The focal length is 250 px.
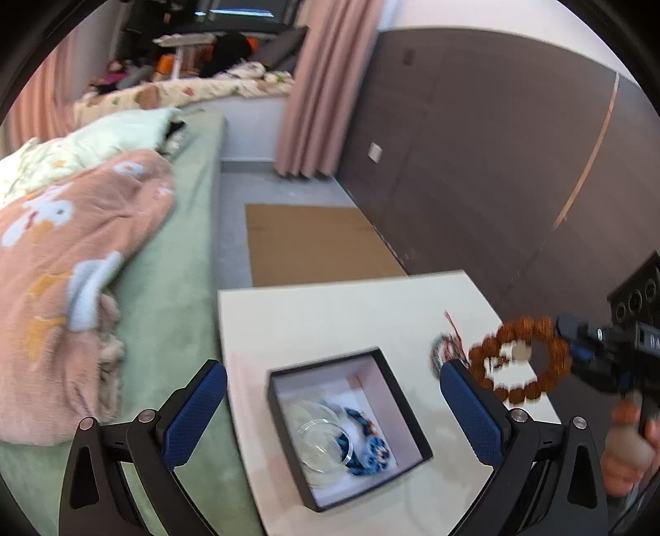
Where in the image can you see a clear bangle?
[326, 443]

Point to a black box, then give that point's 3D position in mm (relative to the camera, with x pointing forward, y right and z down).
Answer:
(408,408), at (194, 66, 105)

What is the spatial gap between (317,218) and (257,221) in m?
0.32

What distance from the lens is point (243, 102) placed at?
1.17 metres

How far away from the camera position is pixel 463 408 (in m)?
0.08

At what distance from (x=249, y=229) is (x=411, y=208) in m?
0.76

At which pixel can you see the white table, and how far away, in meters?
[330,313], 0.319 meters

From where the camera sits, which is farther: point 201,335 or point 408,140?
point 408,140

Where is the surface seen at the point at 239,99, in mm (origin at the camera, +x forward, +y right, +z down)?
(1146, -558, -1123)

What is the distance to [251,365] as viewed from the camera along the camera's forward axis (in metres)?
0.24

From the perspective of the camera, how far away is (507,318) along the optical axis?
0.68 meters

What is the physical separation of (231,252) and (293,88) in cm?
102.8

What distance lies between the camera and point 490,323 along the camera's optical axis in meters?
0.38

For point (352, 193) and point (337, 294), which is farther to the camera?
point (352, 193)

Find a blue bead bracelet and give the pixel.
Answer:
[367, 445]

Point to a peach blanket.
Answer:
[70,264]

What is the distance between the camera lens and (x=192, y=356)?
23.4 centimetres

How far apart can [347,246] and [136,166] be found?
97.0 centimetres

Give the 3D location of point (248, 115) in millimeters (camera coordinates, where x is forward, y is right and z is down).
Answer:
(1250, -516, -1060)

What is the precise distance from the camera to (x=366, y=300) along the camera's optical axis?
35.0 cm

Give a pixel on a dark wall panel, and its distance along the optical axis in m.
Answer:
[495,165], 0.651 m

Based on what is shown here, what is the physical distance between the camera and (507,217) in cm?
64.9

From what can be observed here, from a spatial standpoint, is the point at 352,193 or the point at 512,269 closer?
the point at 512,269
